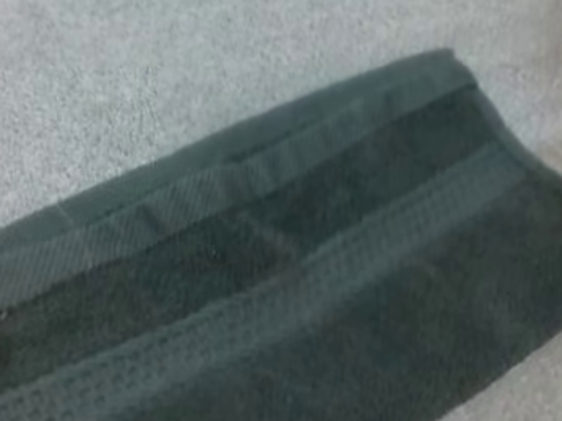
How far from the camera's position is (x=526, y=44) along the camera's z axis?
1.588ft

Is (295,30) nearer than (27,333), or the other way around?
(27,333)

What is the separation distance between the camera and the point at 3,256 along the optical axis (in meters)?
0.357

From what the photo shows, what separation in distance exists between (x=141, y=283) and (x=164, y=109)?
0.086 meters

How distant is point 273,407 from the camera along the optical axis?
0.347 metres

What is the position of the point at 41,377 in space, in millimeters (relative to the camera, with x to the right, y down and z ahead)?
(-80, 57, 335)

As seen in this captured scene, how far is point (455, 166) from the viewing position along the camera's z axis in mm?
418

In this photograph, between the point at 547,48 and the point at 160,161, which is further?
the point at 547,48

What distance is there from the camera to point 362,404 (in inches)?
13.95

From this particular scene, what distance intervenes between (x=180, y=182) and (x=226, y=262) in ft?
0.134

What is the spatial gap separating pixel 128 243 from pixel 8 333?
53mm

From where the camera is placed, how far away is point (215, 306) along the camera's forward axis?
14.02 inches

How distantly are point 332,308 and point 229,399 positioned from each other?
53 mm

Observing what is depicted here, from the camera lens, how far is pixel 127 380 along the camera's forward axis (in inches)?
13.45

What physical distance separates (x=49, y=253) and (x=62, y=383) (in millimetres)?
51

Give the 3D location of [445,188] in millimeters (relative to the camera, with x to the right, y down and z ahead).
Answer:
(70, -10, 408)

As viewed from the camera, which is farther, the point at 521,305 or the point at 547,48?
the point at 547,48

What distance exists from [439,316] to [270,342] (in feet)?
0.233

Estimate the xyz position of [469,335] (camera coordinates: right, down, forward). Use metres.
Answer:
(0.075, 0.050, 0.379)

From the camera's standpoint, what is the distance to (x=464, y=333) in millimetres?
379

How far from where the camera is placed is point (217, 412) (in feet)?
1.125
